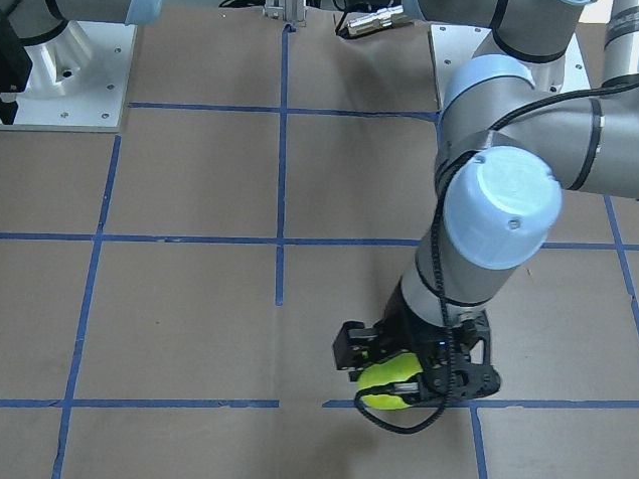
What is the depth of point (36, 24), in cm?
97.3
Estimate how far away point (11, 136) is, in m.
1.041
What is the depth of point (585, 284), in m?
0.956
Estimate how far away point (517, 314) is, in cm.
93.4
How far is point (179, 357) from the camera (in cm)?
87.6
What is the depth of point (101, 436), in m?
0.827
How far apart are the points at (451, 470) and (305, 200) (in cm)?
42.6
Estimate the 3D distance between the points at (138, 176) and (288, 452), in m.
0.467
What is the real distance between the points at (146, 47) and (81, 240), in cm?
38.8
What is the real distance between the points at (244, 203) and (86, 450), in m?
0.395
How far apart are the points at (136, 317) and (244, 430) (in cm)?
21.0
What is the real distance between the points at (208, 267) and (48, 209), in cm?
24.9
